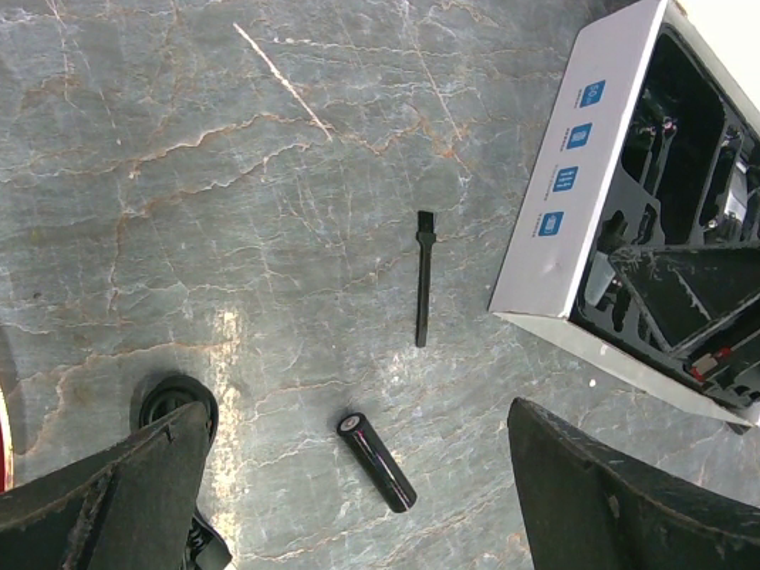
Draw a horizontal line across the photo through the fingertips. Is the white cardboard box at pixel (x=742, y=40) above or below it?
In the photo, the white cardboard box at pixel (x=742, y=40) is above the fingertips.
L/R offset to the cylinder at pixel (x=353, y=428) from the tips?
About 4 mm left.
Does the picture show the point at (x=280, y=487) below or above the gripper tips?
The point at (x=280, y=487) appears below the gripper tips in the picture.
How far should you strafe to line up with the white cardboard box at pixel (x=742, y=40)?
For the white cardboard box: 255 mm right.
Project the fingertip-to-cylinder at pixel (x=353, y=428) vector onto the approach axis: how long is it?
It's 75 mm.
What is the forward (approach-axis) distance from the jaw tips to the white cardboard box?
Around 308 mm to go.
